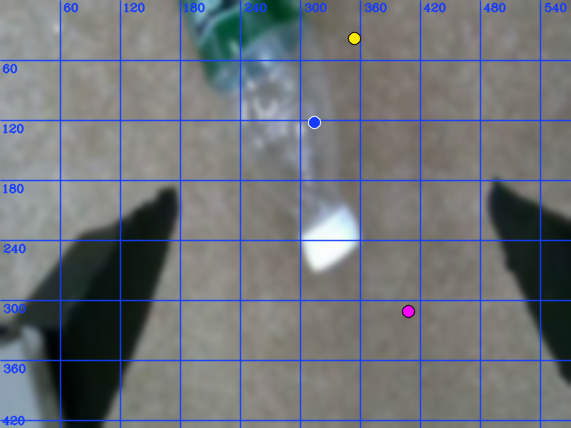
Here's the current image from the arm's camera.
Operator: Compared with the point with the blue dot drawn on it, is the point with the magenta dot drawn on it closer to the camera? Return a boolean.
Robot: false
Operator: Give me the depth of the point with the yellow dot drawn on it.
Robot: approx. 9.6 in
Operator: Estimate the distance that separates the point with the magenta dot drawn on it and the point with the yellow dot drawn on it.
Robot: approx. 5.4 in
